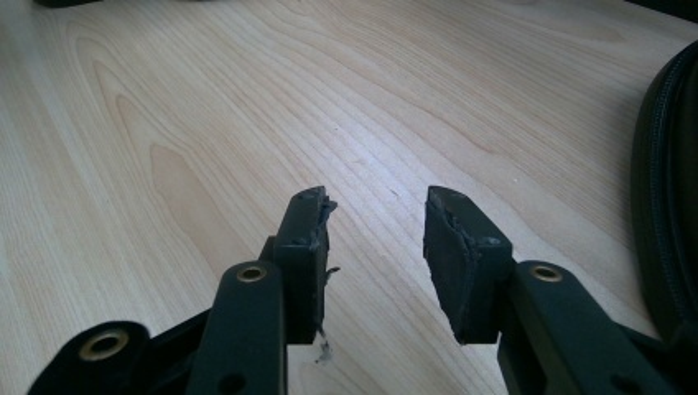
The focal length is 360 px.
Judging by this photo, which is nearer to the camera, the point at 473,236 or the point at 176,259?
the point at 473,236

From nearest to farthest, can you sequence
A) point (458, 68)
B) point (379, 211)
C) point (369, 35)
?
point (379, 211) < point (458, 68) < point (369, 35)

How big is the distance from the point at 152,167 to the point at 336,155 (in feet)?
0.369

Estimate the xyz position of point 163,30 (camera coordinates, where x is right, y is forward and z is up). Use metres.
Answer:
(-0.137, 0.265, 0.124)

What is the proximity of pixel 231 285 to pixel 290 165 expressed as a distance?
13.0cm

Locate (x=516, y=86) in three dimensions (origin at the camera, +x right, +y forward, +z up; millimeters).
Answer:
(87, 185, 57)

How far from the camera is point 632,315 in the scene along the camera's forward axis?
134 mm

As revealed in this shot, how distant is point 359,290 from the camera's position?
0.517 feet

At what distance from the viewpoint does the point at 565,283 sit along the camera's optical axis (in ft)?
0.220

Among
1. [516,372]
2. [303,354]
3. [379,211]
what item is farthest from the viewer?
[379,211]

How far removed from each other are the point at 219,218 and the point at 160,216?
3.6cm

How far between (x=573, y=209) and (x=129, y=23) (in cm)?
32.7

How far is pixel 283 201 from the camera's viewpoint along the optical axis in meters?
0.184

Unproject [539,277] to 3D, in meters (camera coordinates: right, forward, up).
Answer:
(0.037, 0.069, -0.016)

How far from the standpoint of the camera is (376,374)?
142mm

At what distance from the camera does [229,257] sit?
176 millimetres

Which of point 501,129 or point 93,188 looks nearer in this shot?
point 501,129

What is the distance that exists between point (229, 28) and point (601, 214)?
0.818ft

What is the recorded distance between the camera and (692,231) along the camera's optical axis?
0.120m

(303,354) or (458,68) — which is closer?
(303,354)

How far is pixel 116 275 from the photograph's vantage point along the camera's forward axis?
18.5 cm

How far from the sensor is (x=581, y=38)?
7.43 inches

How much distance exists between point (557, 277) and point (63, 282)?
0.229 metres
